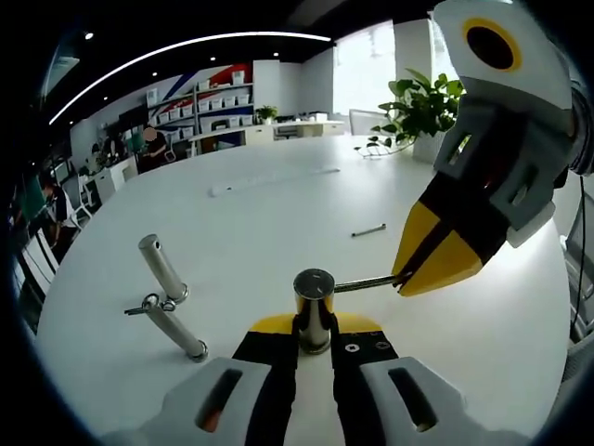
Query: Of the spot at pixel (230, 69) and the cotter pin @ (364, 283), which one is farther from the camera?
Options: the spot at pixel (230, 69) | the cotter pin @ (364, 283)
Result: the spot at pixel (230, 69)
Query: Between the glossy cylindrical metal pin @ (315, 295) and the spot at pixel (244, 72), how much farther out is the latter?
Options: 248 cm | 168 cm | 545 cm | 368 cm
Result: 368 cm
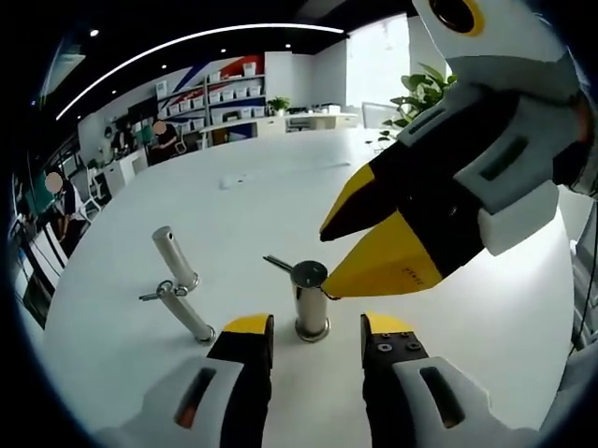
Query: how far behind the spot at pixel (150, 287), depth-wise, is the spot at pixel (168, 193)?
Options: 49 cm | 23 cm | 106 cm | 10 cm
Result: 23 cm
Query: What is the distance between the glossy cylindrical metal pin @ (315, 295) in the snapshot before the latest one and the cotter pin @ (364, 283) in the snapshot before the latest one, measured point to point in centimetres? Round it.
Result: 3 cm
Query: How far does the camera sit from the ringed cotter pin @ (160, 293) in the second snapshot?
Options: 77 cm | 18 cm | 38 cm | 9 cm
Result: 9 cm
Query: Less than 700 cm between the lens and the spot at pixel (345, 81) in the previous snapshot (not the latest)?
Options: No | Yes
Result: Yes
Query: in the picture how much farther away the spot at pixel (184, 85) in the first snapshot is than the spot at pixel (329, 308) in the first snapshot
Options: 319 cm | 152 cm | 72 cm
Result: 319 cm
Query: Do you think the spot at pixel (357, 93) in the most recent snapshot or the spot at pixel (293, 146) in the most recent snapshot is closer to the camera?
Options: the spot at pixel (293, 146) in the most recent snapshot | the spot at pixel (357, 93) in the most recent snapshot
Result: the spot at pixel (293, 146) in the most recent snapshot
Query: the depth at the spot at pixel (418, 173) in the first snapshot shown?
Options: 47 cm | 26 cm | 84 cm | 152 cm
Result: 47 cm
